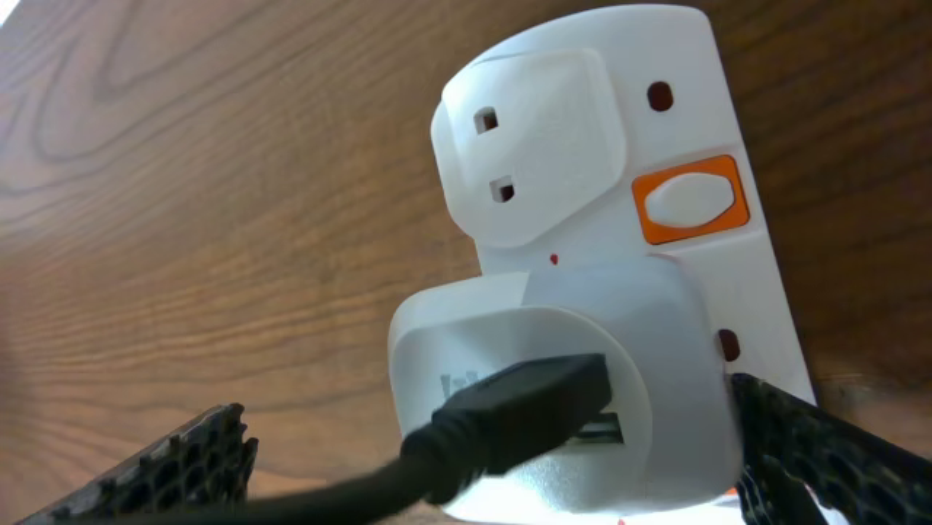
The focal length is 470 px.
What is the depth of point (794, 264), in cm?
10.9
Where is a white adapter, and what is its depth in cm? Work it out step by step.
Location: (600, 191)
Endpoints: (392, 326), (765, 223)
Size in the image = √((765 - 392)² + (326 - 223)²) = 387 px
Actual size ≈ 8.1 cm
Distance from the camera = focal length × actual size / size in the image = 470 × 8.1 / 387 = 9.8 cm
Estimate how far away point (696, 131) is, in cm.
9.9
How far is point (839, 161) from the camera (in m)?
0.10
